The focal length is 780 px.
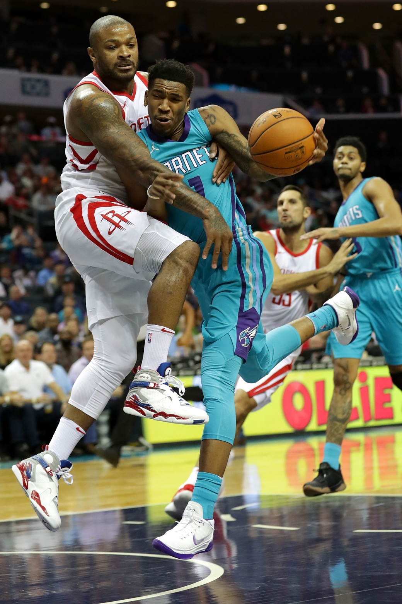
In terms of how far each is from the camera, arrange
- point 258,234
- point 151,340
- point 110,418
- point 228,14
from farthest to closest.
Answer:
1. point 228,14
2. point 110,418
3. point 258,234
4. point 151,340

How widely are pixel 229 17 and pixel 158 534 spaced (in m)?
24.5

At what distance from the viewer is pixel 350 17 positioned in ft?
88.2

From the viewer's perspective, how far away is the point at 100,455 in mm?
7984

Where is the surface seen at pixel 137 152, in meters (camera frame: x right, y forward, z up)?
(-0.30, 3.62, 0.70)

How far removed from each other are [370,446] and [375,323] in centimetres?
362

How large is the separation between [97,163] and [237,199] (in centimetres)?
76

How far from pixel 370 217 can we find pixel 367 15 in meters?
22.9

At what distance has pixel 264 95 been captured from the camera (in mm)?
22625

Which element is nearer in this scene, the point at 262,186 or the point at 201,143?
the point at 201,143

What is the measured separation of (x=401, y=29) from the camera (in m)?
27.2

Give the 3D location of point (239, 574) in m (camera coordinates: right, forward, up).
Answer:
(0.18, 3.62, -1.27)

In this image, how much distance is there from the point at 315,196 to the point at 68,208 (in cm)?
1751

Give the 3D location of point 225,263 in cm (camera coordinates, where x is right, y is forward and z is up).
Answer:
(12, 386, 19)

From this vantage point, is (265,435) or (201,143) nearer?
(201,143)

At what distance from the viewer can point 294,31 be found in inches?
1101

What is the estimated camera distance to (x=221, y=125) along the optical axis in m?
4.05

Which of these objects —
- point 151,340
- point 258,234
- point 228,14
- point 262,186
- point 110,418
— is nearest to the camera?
point 151,340

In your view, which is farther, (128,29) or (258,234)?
(258,234)

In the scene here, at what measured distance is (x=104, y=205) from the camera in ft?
12.7

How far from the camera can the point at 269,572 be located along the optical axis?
11.9 feet

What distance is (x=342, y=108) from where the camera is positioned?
910 inches

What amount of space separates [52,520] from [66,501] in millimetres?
2708
